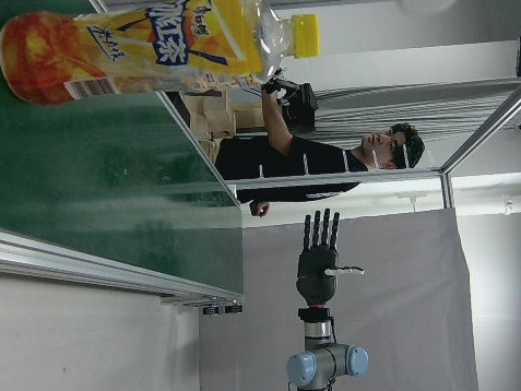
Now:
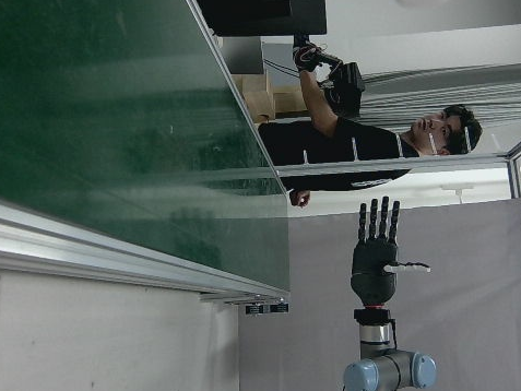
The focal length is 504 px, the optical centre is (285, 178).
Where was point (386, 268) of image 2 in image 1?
[326, 271]
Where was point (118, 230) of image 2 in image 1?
[86, 247]
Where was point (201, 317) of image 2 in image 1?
[162, 317]
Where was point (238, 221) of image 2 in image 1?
[186, 234]
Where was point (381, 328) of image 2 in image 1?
[322, 324]
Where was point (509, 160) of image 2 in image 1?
[442, 173]
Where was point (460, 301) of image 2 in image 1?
[398, 301]
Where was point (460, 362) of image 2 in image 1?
[397, 355]
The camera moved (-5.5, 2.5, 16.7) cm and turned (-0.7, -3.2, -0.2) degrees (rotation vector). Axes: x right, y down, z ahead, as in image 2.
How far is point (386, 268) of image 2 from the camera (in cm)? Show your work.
Same point in image 1: (326, 271)
Lens distortion: small
Corrected for the turn = (326, 271) rotated by (0.7, 3.2, 0.2) degrees = (354, 265)
Parallax in x = 354 − 386 = -32 px
Pixels from centre = 354 − 285 = 69 px
Depth = (focal length × move right − pixels from centre × move ahead) ÷ parallax = (504 × (-5.5) − 69 × 16.7) ÷ (-32) = (-2772 − 1152.3) ÷ (-32) = -3924.3 ÷ (-32) = 122.6 cm
